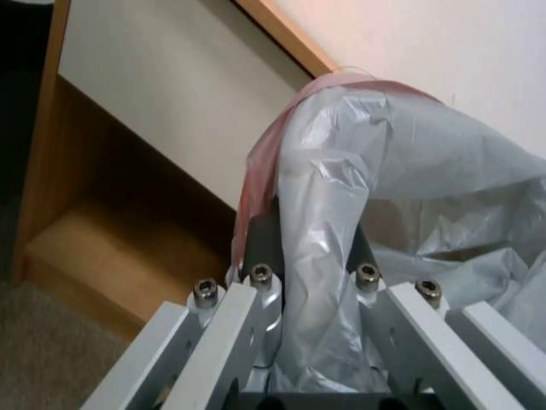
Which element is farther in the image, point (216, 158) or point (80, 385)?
point (80, 385)

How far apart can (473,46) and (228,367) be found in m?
0.692

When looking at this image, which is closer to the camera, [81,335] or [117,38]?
[117,38]

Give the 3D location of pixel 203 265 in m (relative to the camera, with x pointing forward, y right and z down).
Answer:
(0.558, -0.141, 0.091)

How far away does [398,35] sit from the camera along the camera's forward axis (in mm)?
554

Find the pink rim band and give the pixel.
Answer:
[267,165]

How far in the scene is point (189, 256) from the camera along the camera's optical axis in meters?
0.547

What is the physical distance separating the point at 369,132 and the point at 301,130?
0.100 feet

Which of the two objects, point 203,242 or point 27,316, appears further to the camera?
point 203,242

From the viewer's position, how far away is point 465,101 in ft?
1.951

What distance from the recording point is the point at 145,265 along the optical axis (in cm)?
47.7

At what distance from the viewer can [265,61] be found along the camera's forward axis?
268 mm

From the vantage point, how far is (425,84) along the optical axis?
1.921 ft

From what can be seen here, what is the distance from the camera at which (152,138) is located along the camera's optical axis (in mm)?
304

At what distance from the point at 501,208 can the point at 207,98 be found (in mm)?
248

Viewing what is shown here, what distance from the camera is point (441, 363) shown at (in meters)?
0.065

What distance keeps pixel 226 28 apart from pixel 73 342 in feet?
1.302

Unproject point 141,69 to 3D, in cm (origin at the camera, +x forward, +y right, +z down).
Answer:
(27.8, -13.2, -10.1)
